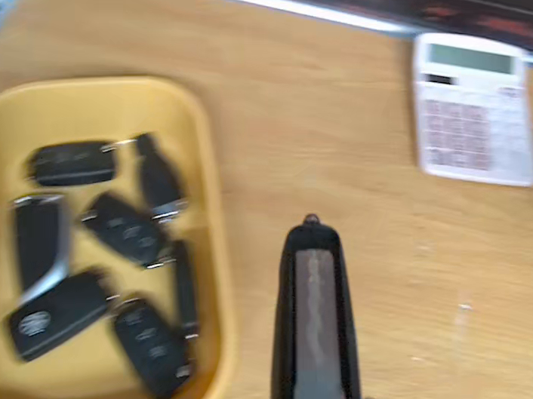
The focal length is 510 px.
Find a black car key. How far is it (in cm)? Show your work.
Location: (153, 344)
Edges: (128, 298), (179, 388)
Apparent size = √((179 − 128)² + (388 − 298)²) = 103 px
Real size ≈ 6.7 cm
Distance = focal length × real size / apparent size = 510 × 6.7 / 103 = 33.2 cm
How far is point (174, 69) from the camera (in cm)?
49.5
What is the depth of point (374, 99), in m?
0.520
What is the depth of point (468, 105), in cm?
50.8
